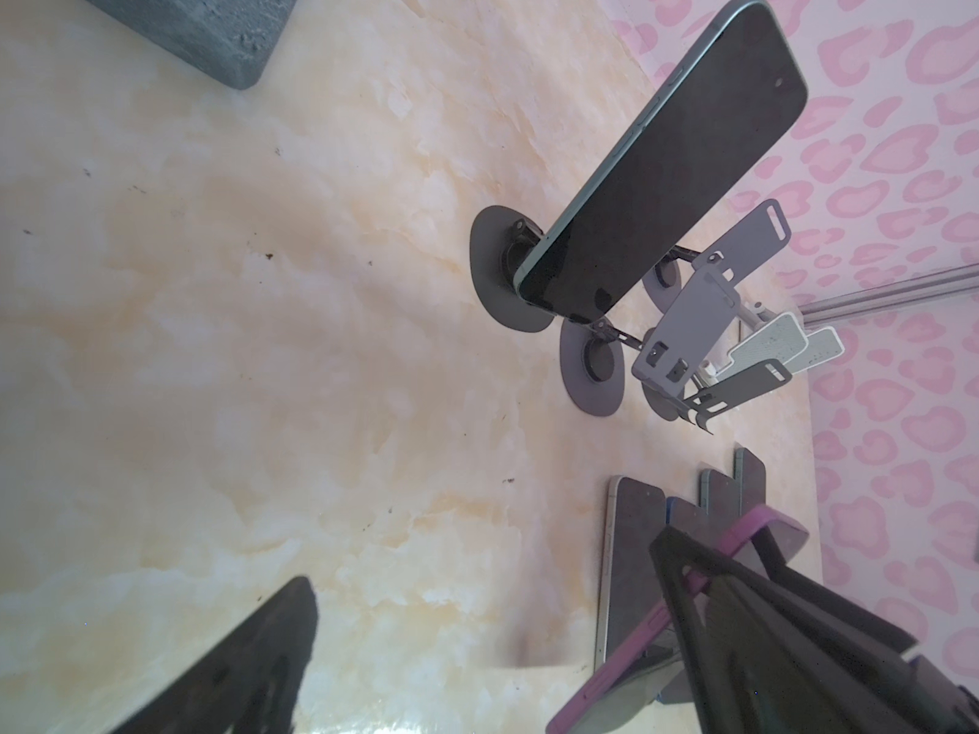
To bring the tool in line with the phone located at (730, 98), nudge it right.
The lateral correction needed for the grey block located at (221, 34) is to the left.
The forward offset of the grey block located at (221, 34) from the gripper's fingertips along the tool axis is 13.4cm.
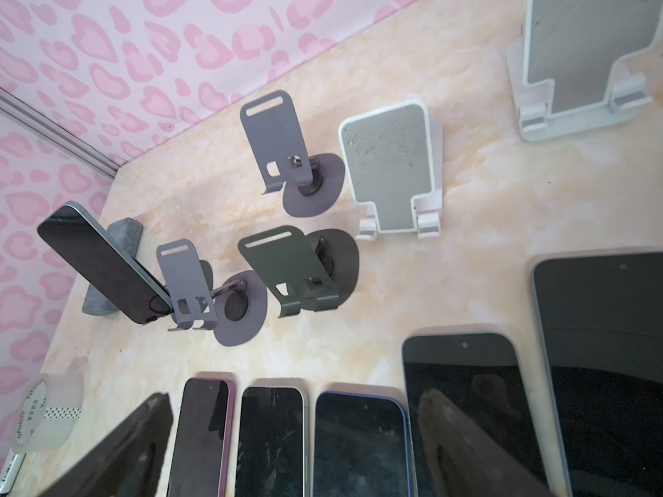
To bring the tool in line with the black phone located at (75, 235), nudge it left.
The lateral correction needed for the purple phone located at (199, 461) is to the left.
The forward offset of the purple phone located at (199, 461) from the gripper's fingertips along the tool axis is 9.9cm.
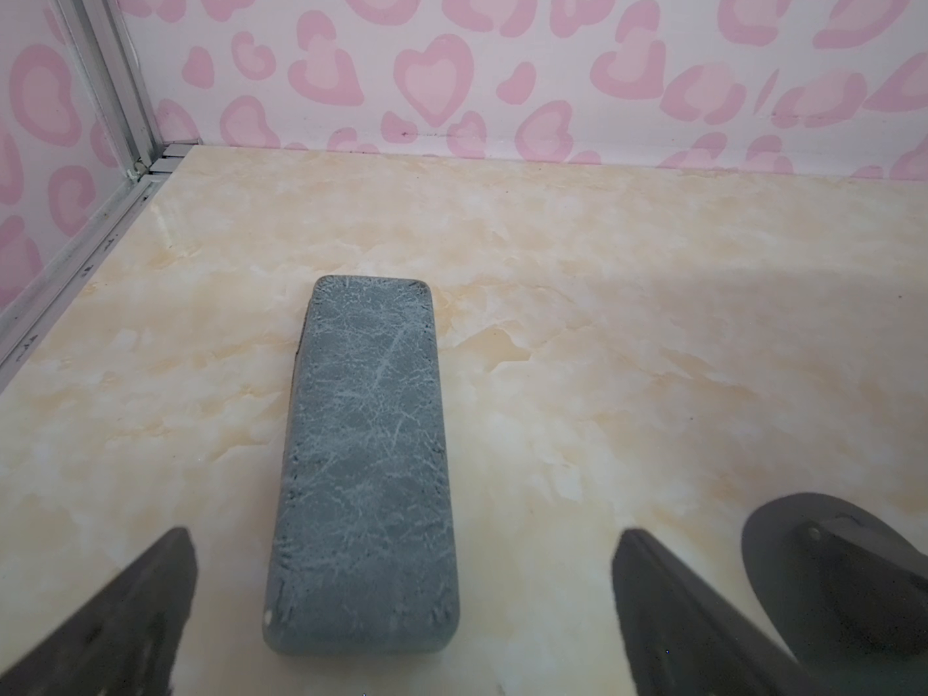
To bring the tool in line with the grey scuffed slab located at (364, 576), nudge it left.
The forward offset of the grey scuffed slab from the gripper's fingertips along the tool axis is 3.4cm.
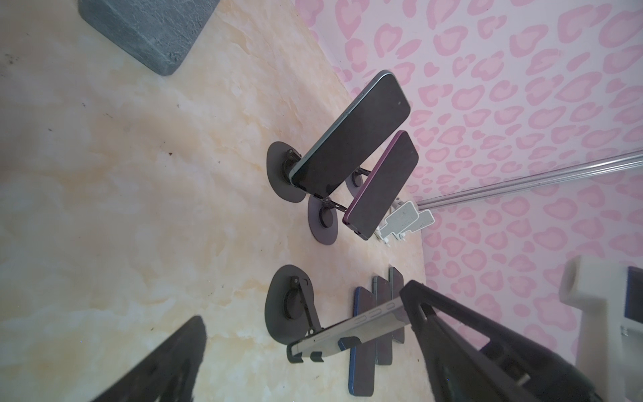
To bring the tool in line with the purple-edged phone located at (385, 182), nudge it right.
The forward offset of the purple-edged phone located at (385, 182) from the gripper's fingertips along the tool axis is 23.6cm.
